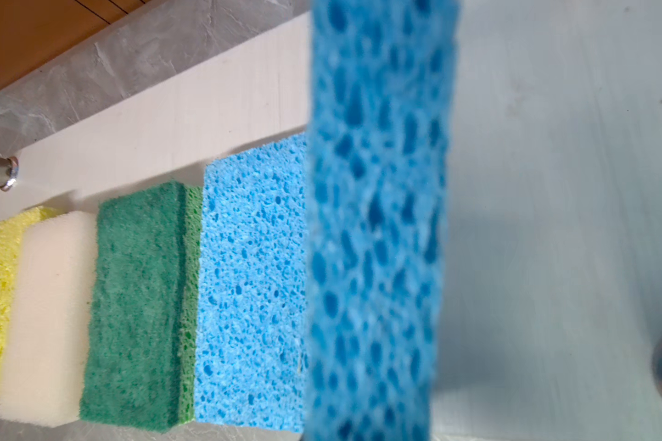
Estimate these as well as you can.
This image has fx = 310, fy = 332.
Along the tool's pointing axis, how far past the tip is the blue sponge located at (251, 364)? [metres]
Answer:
0.043m
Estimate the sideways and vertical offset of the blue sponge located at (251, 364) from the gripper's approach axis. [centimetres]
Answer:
left: 5.5cm, then down: 3.2cm
